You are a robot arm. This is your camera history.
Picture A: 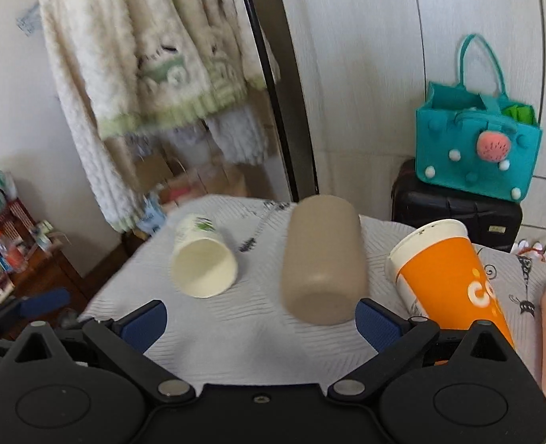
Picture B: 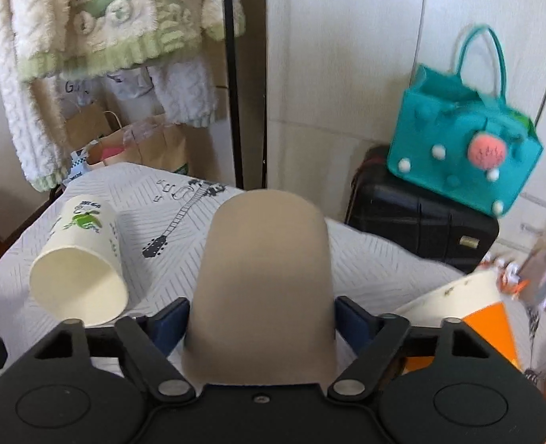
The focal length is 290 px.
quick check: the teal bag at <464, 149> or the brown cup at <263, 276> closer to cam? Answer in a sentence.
The brown cup sits closer.
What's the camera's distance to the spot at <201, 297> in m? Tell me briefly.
Looks like 0.117 meters.
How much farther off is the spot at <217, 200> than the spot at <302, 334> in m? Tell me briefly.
0.155 meters more distance.
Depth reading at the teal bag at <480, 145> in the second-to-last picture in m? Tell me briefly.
About 0.464 meters.
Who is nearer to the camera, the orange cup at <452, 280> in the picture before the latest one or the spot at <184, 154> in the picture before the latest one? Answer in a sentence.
Pretty sure it's the orange cup at <452, 280> in the picture before the latest one.
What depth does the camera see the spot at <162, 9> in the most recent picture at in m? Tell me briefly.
Estimated at 0.407 meters.
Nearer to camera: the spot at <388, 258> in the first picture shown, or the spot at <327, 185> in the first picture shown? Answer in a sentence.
The spot at <388, 258> in the first picture shown is closest.
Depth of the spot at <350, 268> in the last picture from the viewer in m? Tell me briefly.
Around 0.214 meters.
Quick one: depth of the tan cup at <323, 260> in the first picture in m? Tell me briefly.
Looks like 0.221 meters.
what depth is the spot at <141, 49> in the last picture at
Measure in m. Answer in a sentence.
It's about 0.412 meters away.
